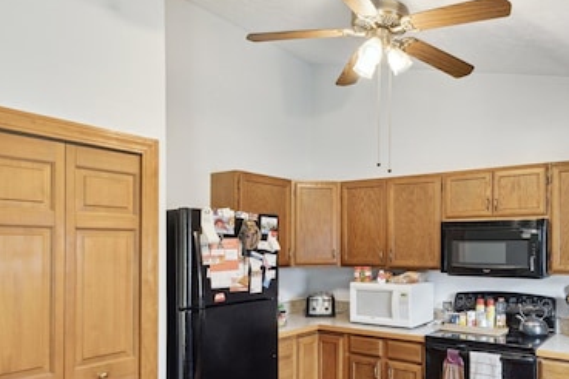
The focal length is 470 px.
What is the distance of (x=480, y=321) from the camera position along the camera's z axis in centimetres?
310

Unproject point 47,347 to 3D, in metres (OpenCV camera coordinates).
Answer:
(-0.97, 0.67, 2.12)

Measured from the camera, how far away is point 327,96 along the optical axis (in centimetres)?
445

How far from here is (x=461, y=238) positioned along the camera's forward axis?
10.4ft

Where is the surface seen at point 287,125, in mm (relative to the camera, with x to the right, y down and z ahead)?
(54, -547, 4322)

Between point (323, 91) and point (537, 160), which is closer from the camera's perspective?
point (537, 160)

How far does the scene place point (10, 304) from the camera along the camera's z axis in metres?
2.04

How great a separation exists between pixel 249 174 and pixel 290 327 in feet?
3.81

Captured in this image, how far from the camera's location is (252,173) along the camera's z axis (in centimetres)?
369

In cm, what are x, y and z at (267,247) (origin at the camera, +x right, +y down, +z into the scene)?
(-9, 37, 300)

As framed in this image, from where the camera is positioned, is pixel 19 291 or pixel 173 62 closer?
pixel 19 291

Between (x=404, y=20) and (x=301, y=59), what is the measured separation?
2444mm

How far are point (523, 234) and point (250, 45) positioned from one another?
2530 millimetres

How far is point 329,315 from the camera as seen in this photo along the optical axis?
397 centimetres

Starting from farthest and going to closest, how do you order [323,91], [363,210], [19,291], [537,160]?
[323,91], [363,210], [537,160], [19,291]

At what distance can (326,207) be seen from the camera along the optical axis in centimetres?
393

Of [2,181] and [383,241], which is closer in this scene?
[2,181]

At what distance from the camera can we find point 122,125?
8.15ft

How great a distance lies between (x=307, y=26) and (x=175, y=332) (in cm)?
216

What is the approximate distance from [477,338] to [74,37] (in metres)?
2.67

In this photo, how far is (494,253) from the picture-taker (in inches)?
118

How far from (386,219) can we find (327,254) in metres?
0.58

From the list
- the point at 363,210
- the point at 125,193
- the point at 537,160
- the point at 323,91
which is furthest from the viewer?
the point at 323,91
